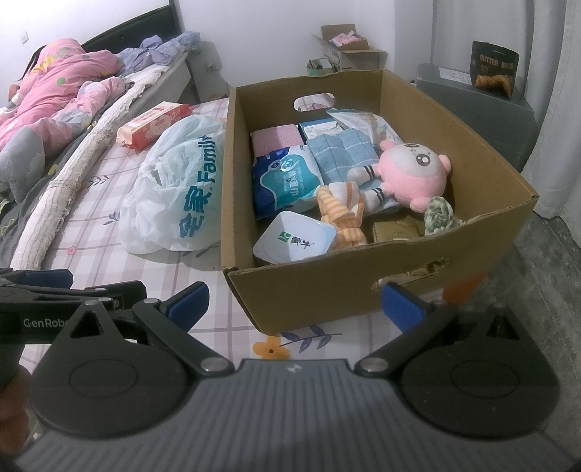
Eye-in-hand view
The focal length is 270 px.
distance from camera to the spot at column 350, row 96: 42.1 centimeters
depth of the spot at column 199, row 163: 30.1 centimeters
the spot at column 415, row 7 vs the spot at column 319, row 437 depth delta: 96.0 centimeters
